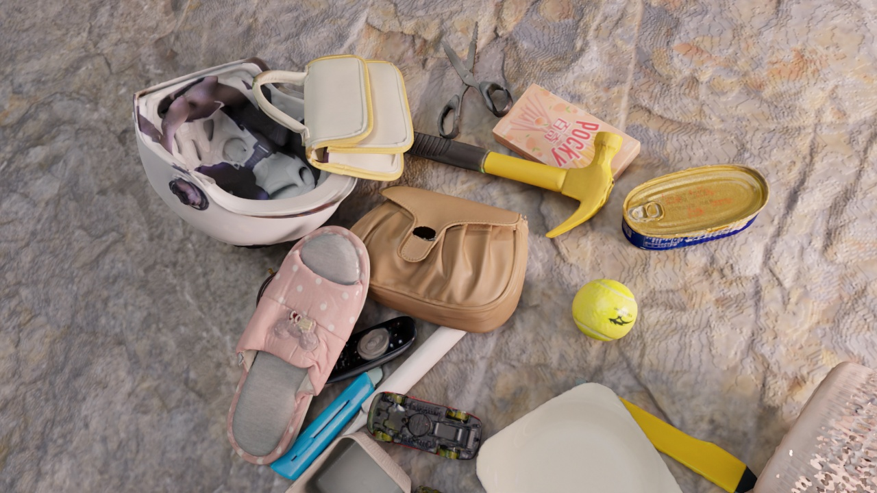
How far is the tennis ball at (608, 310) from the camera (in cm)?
65.3
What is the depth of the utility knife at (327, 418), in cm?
69.6
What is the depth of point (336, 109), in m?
0.694
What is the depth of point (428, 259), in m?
0.643
